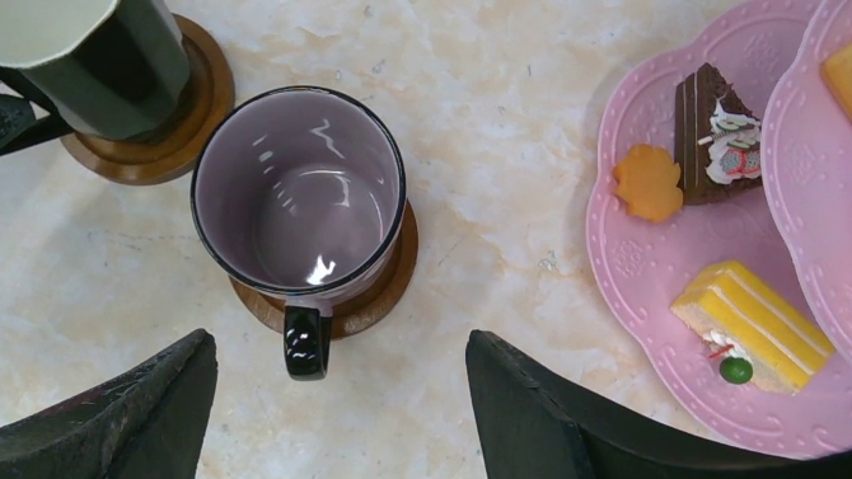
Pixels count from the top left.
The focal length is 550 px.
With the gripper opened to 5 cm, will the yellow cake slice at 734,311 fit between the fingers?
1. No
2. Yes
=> 2
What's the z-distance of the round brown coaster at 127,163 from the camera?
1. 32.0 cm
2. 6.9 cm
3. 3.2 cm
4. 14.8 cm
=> 1
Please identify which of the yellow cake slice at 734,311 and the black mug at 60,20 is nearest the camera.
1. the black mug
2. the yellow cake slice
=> 1
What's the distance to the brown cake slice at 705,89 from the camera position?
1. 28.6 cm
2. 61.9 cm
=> 1
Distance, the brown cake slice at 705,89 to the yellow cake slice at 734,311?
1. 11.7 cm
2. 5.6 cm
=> 1
